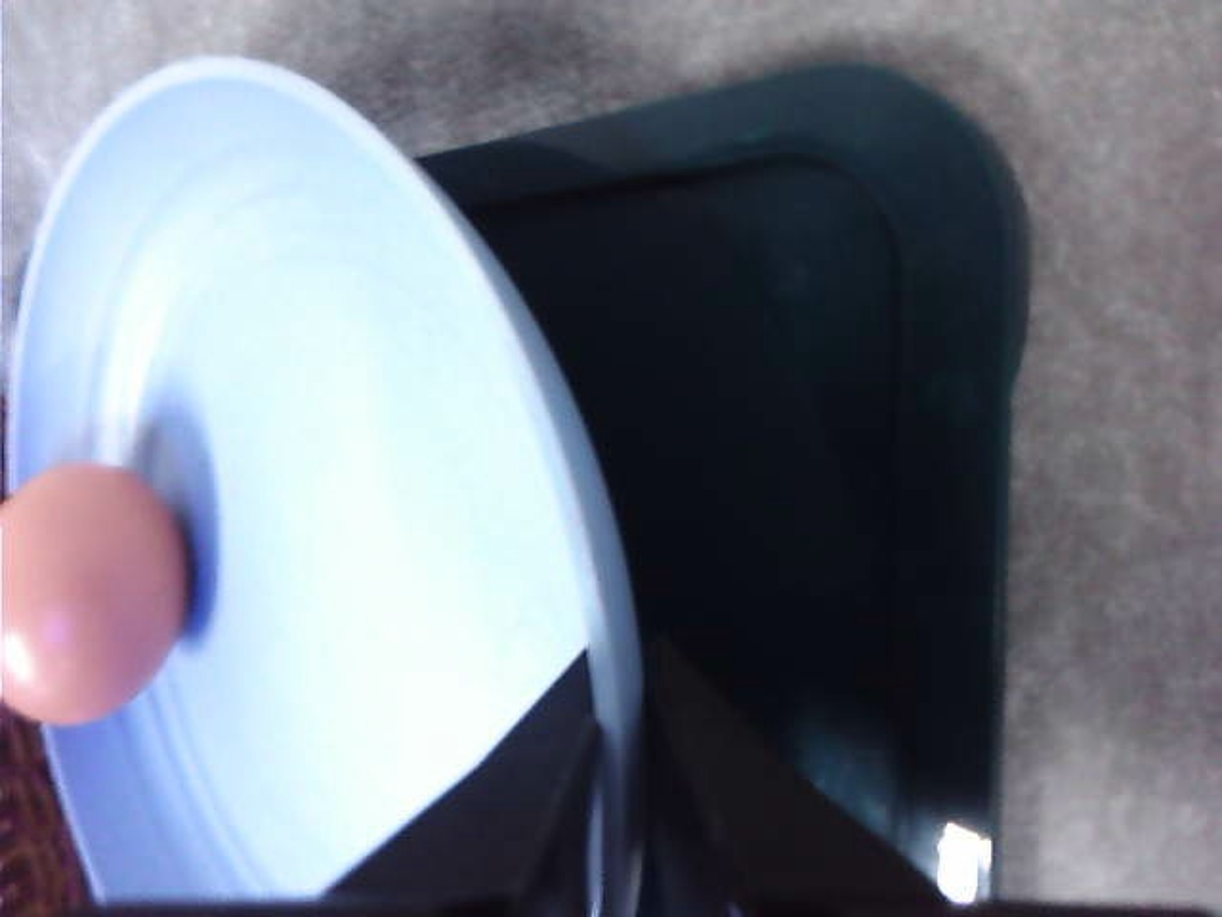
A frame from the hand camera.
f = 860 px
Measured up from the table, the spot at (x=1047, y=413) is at 0.0 cm.
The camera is 11.0 cm above the table.
